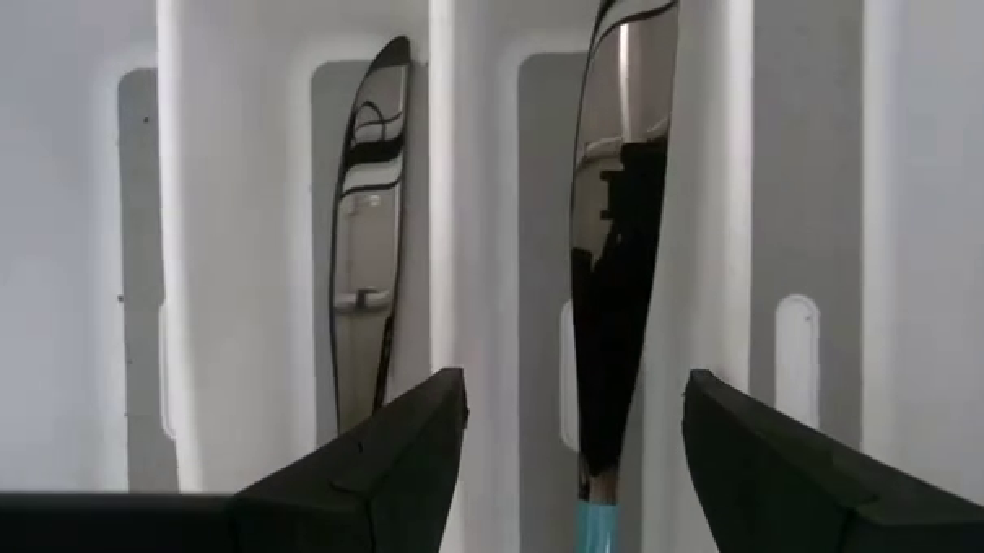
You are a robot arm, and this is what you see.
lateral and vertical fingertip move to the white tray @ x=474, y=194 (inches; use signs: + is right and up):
[-0.9, +1.3]
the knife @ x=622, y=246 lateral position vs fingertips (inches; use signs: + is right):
+0.5
